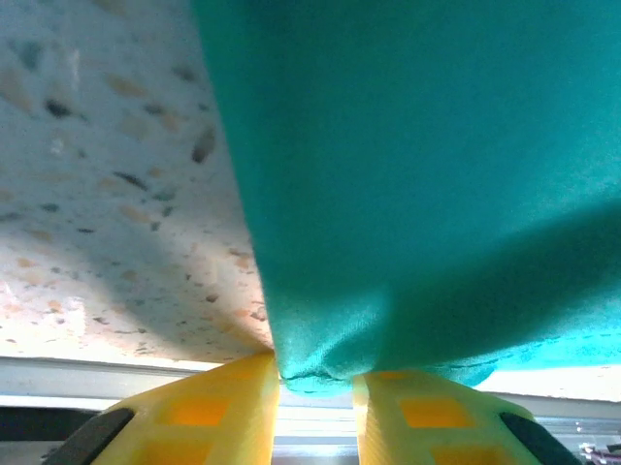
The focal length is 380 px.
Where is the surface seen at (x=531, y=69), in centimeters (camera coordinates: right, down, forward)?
(2.0, -1.5, 3.3)

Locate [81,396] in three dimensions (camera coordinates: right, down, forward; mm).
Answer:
(-71, 52, 117)

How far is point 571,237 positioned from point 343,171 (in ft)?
0.12

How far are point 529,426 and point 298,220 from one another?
50mm

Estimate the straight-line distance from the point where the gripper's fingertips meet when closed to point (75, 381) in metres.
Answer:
0.08

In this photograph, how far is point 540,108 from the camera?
3.6 centimetres

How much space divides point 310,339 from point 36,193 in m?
0.05

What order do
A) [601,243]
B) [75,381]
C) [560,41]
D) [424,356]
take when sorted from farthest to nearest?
[75,381] → [424,356] → [601,243] → [560,41]

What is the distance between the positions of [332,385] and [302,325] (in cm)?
3.3

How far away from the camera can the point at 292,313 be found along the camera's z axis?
0.07 m

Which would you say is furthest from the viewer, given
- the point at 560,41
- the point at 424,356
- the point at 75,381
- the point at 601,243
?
the point at 75,381

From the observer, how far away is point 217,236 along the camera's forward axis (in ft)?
0.16

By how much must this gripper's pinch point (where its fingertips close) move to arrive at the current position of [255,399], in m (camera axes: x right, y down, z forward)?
(-0.011, -0.004, -0.026)

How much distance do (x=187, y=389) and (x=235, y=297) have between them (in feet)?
0.07

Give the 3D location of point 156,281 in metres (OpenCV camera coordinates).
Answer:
(-0.023, 0.008, 0.057)

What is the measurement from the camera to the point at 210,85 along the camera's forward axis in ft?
0.10

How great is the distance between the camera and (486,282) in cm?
6.0

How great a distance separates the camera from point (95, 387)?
0.12m

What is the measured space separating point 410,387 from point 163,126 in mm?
63

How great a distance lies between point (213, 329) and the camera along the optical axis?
0.243ft

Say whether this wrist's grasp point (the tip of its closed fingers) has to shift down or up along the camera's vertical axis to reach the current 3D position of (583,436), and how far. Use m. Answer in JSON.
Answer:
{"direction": "down", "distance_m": 0.125}

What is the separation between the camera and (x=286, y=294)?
6.1 cm

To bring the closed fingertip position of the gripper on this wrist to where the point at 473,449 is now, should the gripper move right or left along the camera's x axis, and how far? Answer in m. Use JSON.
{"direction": "right", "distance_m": 0.023}

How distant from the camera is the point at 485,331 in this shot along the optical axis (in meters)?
0.07

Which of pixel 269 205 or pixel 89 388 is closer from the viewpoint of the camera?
pixel 269 205

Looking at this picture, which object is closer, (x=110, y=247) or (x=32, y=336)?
(x=110, y=247)

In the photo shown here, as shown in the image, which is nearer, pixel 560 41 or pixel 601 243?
pixel 560 41
